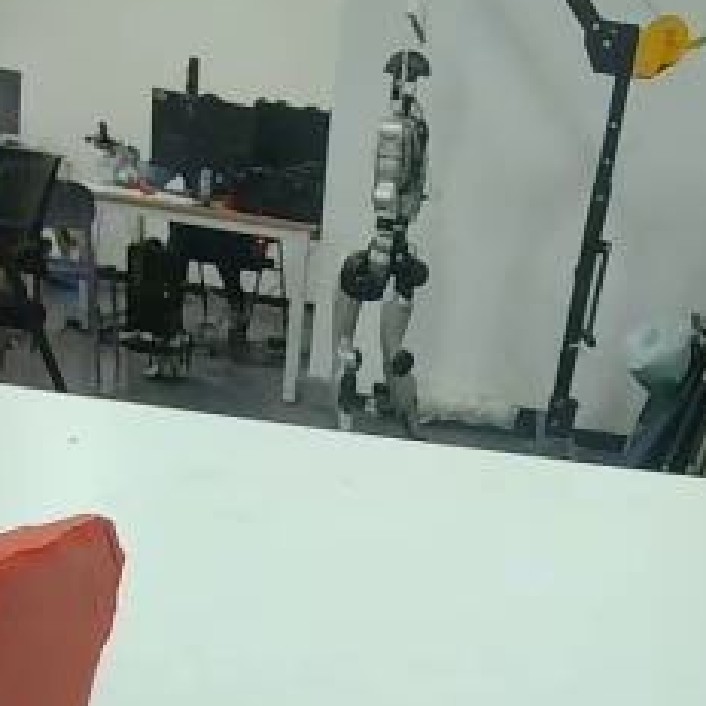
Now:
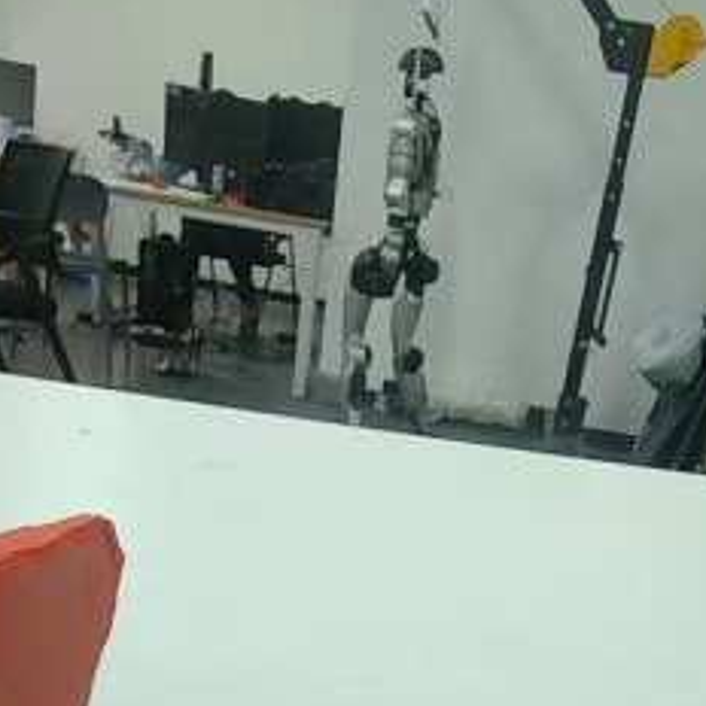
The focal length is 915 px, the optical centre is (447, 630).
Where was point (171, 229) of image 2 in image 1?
[160, 234]
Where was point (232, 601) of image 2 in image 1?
[226, 610]
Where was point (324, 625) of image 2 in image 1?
[318, 633]
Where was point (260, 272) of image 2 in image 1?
[248, 276]
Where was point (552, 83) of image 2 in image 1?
[538, 85]
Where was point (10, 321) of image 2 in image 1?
out of view
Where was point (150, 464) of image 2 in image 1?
[141, 472]
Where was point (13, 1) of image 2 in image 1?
out of view
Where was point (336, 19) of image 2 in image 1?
[322, 23]
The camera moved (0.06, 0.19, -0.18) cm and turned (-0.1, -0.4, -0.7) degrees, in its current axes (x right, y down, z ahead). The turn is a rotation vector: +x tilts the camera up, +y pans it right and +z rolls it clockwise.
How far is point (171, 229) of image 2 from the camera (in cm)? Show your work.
Same point in image 1: (160, 234)
Lens distortion: small
With the camera's turn undone = (160, 234) rotated by (0.1, 0.4, 0.7) degrees = (172, 230)
Shift in x = 172 - 171 = 1 px, too small to triangulate
Depth by eye ≈ 359.8 cm
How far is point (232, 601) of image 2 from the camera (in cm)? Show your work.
Same point in image 1: (226, 610)
Lens distortion: small
With the camera's turn undone = (226, 610) rotated by (0.1, 0.4, 0.7) degrees = (233, 606)
Shift in y = 606 - 601 = 5 px, too small to triangulate
Depth by eye ≈ 36.3 cm
